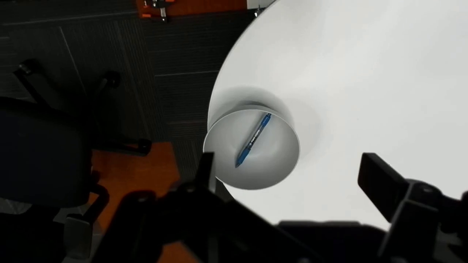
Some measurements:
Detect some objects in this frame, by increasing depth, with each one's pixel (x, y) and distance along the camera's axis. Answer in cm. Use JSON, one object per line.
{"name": "blue pen", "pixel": [245, 152], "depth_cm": 52.3}
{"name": "white bowl", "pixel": [275, 153], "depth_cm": 53.2}
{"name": "black office chair", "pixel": [45, 153], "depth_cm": 93.1}

